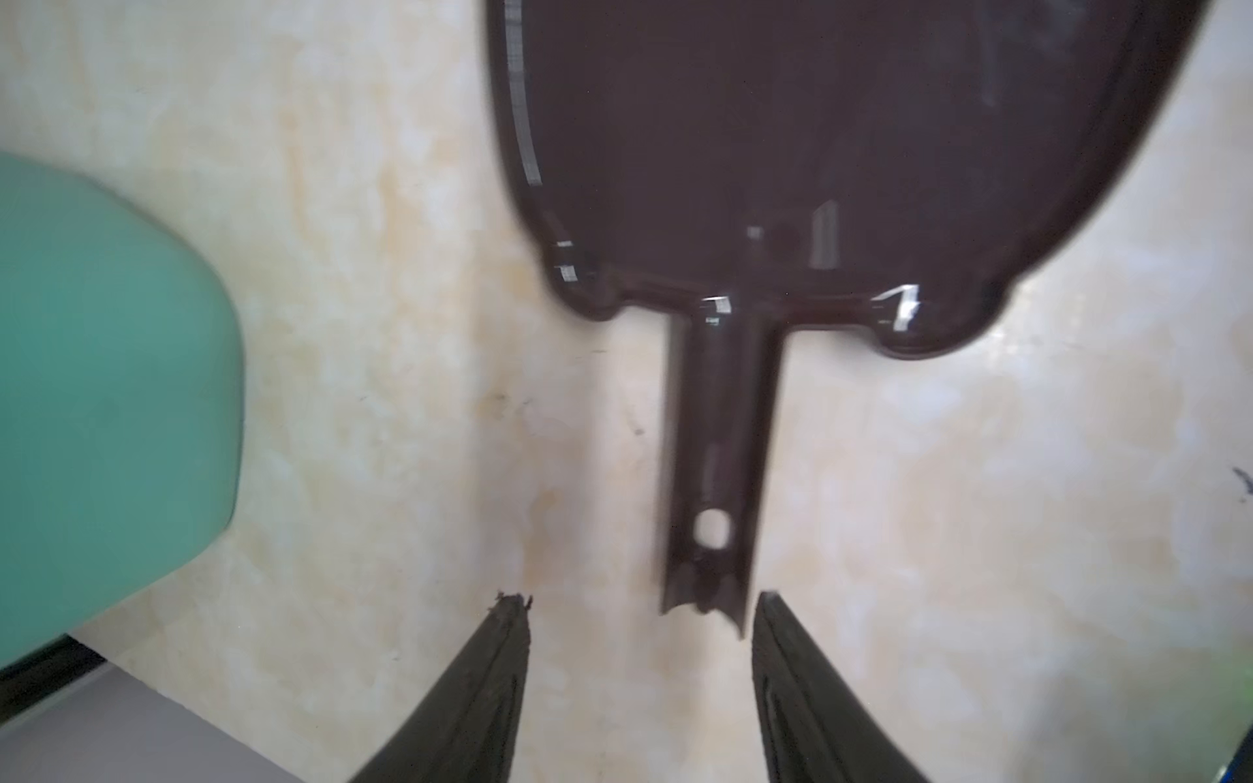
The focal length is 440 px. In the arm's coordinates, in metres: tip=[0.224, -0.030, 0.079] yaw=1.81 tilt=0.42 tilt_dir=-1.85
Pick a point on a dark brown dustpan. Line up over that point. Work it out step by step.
Dark brown dustpan: at (772, 167)
Where the gripper would land: (694, 485)
Gap right in the image ≈ 0.018 m
Gap up in the image ≈ 0.095 m
Image right, in the arm's axes = (cos(yaw), sin(yaw)) = (cos(1.81), sin(1.81)) = (-0.237, 0.972)
Image up, in the arm's axes = (-sin(yaw), cos(yaw)) = (-0.972, -0.237)
Move = gap right × image right + gap up × image up = 0.018 × (-0.237, 0.972) + 0.095 × (-0.972, -0.237) = (-0.097, -0.005) m
Target = tip + move = (0.224, -0.030) + (-0.097, -0.005) = (0.127, -0.035) m
Length of the move = √((-0.097)² + (-0.005)²) = 0.097 m
Lined up already (within 0.02 m)? 0.097 ≥ 0.02, so no
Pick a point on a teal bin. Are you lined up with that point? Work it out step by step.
Teal bin: at (119, 327)
Where the gripper would land: (694, 485)
Gap right in the image ≈ -0.227 m
Gap up in the image ≈ 0.046 m
Image right, in the arm's axes = (cos(yaw), sin(yaw)) = (cos(1.81), sin(1.81)) = (-0.237, 0.972)
Image up, in the arm's axes = (-sin(yaw), cos(yaw)) = (-0.972, -0.237)
Move = gap right × image right + gap up × image up = -0.227 × (-0.237, 0.972) + 0.046 × (-0.972, -0.237) = (0.009, -0.232) m
Target = tip + move = (0.224, -0.030) + (0.009, -0.232) = (0.233, -0.262) m
Length of the move = √(0.009² + (-0.232)²) = 0.232 m
Lined up (within 0.02 m)? 0.232 ≥ 0.02, so no
